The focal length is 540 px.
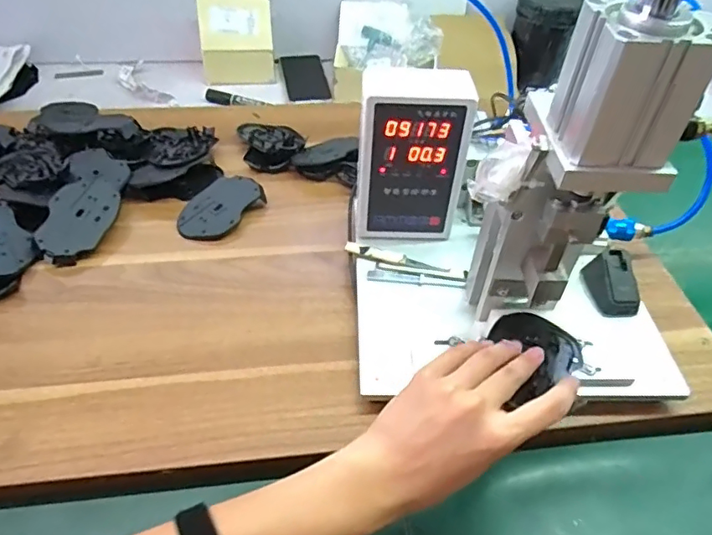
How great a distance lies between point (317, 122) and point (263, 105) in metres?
0.112

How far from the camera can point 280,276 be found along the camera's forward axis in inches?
24.25

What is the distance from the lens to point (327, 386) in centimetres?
51.2

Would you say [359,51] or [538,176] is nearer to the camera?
[538,176]

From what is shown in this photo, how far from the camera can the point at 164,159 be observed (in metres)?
0.738

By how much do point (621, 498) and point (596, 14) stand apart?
0.398m

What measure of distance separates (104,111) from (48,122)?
8.0 centimetres

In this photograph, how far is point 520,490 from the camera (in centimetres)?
48.4

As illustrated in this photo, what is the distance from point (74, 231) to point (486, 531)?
0.532 m

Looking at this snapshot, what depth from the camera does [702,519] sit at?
18.34 inches

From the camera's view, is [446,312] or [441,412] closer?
[441,412]

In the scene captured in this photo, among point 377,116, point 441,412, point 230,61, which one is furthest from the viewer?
point 230,61

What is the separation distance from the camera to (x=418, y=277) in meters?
0.581

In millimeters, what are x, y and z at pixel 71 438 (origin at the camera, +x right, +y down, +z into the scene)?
(-247, 149, 471)

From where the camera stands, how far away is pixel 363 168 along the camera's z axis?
0.565 meters

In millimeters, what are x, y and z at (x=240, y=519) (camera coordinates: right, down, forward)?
(-71, 156, 336)

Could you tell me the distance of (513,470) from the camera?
0.497m

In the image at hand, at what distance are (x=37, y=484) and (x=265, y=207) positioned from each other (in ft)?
1.257

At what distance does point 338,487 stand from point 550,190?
0.836 feet

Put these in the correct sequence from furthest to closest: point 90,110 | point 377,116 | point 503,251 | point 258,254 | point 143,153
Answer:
point 90,110 → point 143,153 → point 258,254 → point 377,116 → point 503,251

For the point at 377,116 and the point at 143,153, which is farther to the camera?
the point at 143,153

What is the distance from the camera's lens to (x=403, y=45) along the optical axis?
0.906 meters

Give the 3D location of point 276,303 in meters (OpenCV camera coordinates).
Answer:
(-0.086, 0.039, 0.591)
